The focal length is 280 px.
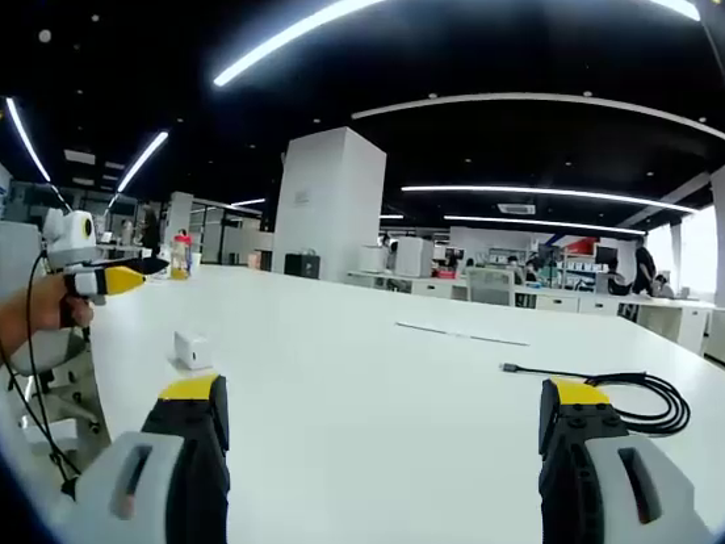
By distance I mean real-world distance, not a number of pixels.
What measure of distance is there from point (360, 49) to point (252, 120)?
197.8 centimetres

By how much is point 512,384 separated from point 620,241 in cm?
669.8

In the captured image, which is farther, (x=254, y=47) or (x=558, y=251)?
(x=558, y=251)

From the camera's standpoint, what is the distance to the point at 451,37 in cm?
164.4

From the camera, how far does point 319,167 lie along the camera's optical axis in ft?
11.150

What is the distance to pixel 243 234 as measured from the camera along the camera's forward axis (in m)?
5.182

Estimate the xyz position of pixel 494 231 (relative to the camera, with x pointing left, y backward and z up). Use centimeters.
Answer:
(-263.7, -506.6, 79.5)

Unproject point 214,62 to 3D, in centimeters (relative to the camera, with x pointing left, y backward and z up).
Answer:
(161.1, -195.9, 215.2)

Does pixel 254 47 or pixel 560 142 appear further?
pixel 560 142

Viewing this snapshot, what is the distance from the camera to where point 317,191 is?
3.400 m

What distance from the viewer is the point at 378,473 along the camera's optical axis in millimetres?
149

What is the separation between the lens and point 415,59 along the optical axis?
2033 mm

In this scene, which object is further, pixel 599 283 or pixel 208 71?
pixel 599 283

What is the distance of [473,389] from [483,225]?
212.88 inches

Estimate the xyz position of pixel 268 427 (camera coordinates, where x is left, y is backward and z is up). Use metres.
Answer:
(0.078, -0.190, -0.126)

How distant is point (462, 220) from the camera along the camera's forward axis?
16.481ft

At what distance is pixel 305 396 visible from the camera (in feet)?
0.838

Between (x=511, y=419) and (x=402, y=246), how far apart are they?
2.696 meters

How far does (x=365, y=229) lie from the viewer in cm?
376.4

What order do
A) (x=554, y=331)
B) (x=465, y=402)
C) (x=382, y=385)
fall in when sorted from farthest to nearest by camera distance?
(x=554, y=331) → (x=382, y=385) → (x=465, y=402)

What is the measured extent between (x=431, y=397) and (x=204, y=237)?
20.785 feet

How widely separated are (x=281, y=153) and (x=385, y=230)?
98.75 inches

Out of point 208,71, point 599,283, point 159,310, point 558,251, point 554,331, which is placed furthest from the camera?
point 558,251
